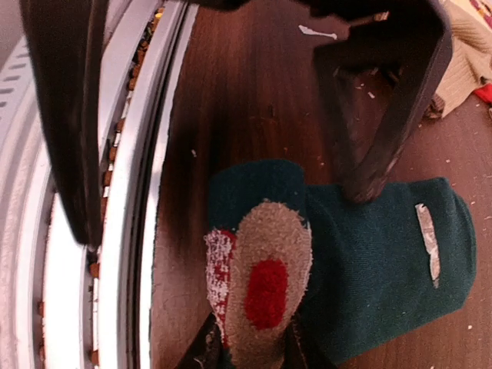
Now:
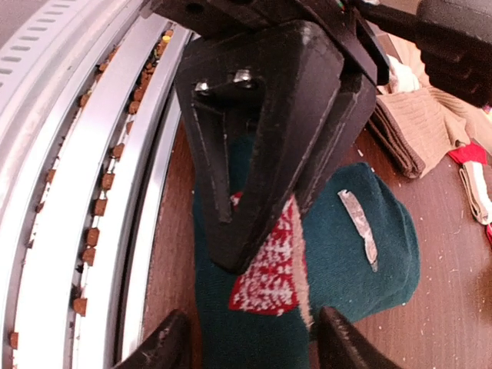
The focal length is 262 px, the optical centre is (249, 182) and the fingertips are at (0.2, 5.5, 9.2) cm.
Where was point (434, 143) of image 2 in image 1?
[456, 80]
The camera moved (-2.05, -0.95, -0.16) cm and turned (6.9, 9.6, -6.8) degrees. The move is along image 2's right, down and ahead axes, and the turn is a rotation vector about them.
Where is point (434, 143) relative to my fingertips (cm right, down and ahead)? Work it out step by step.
Match in image 1: (456, 80)
Lens distortion: too large to triangulate
Depth: about 22.6 cm
Right of the camera: about 19.5 cm
Down from the camera: about -4.2 cm
Offset = (right, down, depth) - fingertips = (19.5, -4.2, 22.6) - (0.2, 5.5, 9.2) = (19.3, -9.7, 13.4) cm
Is that point where the fingertips would close? no
